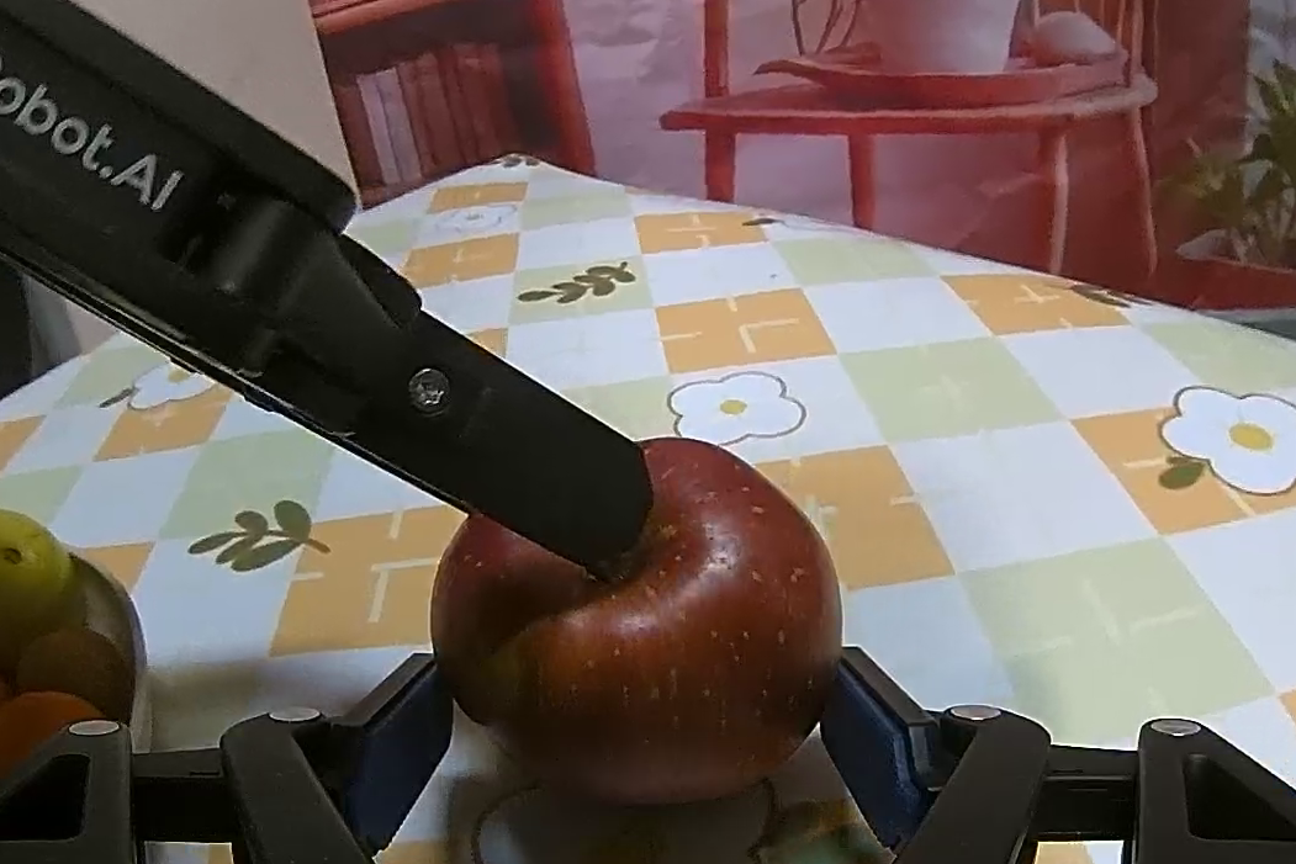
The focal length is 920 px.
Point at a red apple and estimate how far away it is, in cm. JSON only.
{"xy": [675, 680], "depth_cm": 11.7}
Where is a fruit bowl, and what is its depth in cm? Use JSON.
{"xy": [106, 603], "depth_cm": 19.3}
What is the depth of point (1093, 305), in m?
0.302
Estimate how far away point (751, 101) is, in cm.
73.3
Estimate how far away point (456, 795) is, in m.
0.169
